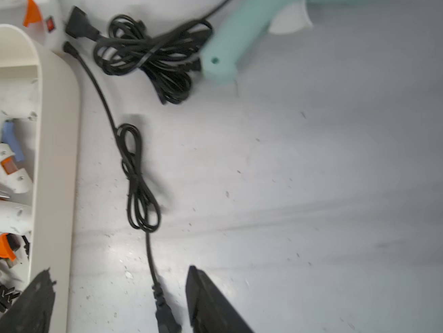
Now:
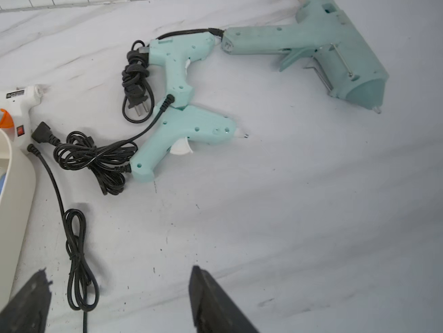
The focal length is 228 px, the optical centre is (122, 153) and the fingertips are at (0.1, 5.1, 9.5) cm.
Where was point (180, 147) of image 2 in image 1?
[290, 19]
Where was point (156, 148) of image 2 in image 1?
[245, 26]
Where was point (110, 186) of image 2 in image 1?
[170, 93]
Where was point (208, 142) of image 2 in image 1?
[348, 0]
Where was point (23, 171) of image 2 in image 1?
[61, 81]
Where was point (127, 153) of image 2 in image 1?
[195, 42]
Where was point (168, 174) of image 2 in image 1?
[260, 64]
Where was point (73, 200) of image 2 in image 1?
[125, 111]
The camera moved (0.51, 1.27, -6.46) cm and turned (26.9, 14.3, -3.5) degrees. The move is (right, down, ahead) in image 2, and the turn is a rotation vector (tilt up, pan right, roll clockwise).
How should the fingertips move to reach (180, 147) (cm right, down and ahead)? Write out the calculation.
Same point in image 1: (290, 19)
Lens distortion: small
With the camera's turn undone = (290, 19) rotated by (-26.9, -14.3, 3.5) degrees = (203, 153)
Shift in x = 203 - 180 = 23 px
Pixels from centre = 203 - 122 = 81 px
Depth = (focal length × move right - pixels from centre × move ahead) / shift = (228 × 0.51 - 81 × (-6.46)) / 23 = (116.28 - (-523.26)) / 23 = 639.54 / 23 = 27.8 cm
Right of the camera = (x - centre x) × depth / focal length = (180 - 122) × 27.8 / 228 = 7.1 cm
Down from the camera = (y - centre y) × depth / focal length = (147 - 153) × 27.8 / 228 = -0.7 cm
From the fingertips = (right, down, depth) - fingertips = (7.1, -0.7, 27.8) - (0.1, 5.1, 9.5) = (7.0, -5.8, 18.3) cm
Would the fingertips close on that exact spot? no
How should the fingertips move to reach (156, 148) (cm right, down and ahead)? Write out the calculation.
Same point in image 1: (245, 26)
Lens distortion: small
With the camera's turn undone = (245, 26) rotated by (-26.9, -14.3, 3.5) degrees = (172, 154)
Shift in x = 172 - 156 = 16 px
Pixels from centre = 172 - 122 = 50 px
Depth = (focal length × move right - pixels from centre × move ahead) / shift = (228 × 0.51 - 50 × (-6.46)) / 16 = (116.28 - (-323)) / 16 = 439.28 / 16 = 27.5 cm
Right of the camera = (x - centre x) × depth / focal length = (156 - 122) × 27.5 / 228 = 4.1 cm
Down from the camera = (y - centre y) × depth / focal length = (148 - 153) × 27.5 / 228 = -0.6 cm
From the fingertips = (right, down, depth) - fingertips = (4.1, -0.6, 27.5) - (0.1, 5.1, 9.5) = (4.0, -5.7, 18.0) cm
Would the fingertips close on that exact spot? no
